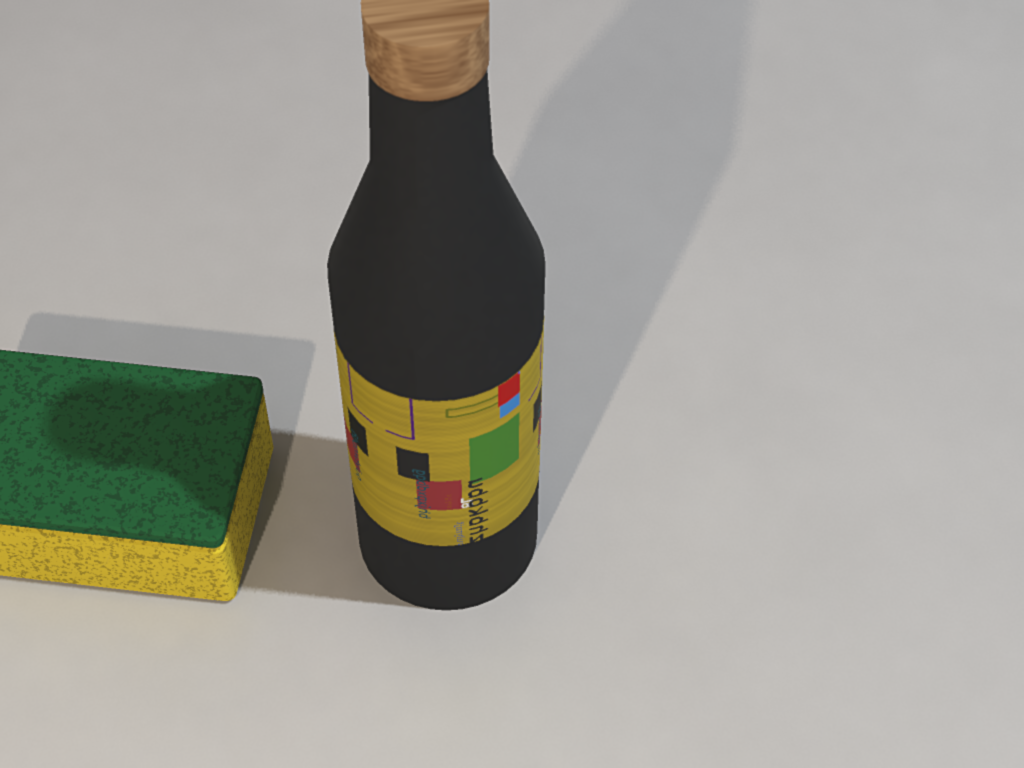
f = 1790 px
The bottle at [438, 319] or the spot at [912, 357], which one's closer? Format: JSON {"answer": "bottle at [438, 319]"}
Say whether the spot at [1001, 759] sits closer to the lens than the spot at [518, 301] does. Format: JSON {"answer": false}
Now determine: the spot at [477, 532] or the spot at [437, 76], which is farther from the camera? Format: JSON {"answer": "spot at [477, 532]"}
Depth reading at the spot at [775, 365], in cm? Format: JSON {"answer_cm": 64.6}
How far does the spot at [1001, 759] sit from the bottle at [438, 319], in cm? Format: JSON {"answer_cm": 23.2}
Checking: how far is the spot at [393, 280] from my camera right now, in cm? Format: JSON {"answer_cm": 46.5}
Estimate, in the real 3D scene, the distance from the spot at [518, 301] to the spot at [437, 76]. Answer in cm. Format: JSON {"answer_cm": 8.1}
